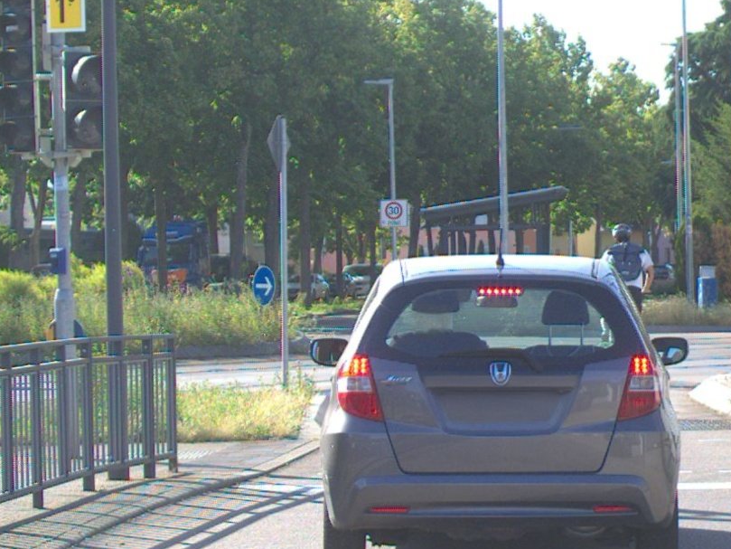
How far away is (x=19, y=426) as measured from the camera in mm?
17367

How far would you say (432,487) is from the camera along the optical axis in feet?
44.6

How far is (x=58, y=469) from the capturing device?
18109 mm

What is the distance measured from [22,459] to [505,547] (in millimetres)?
4260

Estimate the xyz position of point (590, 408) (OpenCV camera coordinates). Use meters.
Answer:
(0.98, 0.58, 13.47)

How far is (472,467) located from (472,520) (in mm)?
233

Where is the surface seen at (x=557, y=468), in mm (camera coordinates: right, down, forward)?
(847, 850, 13656)

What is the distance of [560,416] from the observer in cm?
1371

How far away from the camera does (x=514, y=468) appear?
13.7 metres

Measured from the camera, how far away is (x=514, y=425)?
44.8ft

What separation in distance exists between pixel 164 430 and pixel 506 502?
760 centimetres

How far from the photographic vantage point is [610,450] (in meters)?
13.6

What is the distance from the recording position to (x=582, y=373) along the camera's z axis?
1368cm

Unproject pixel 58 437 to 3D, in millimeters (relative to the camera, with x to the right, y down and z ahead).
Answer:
(-1794, 943, 18169)

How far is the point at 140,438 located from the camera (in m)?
20.3

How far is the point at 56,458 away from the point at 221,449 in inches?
253
